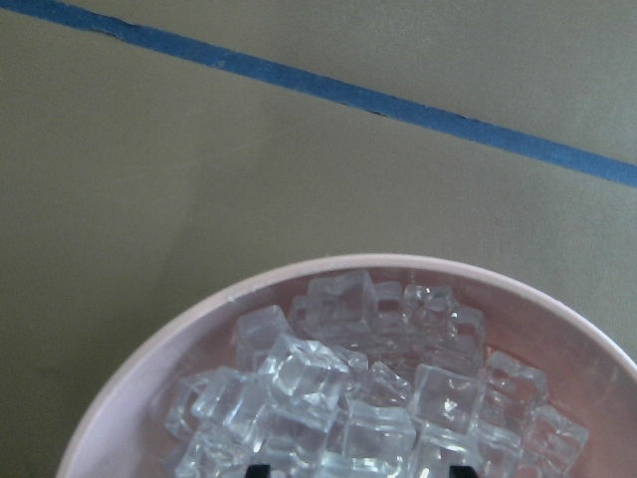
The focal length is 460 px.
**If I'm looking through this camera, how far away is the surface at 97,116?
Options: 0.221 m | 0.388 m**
0.221 m

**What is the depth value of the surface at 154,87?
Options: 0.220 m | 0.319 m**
0.220 m

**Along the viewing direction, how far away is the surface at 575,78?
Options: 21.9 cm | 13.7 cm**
21.9 cm

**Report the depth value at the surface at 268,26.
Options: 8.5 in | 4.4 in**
8.5 in

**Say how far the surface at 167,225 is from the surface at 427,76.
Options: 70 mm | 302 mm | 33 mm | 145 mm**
145 mm

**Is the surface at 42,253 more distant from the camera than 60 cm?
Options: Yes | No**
No

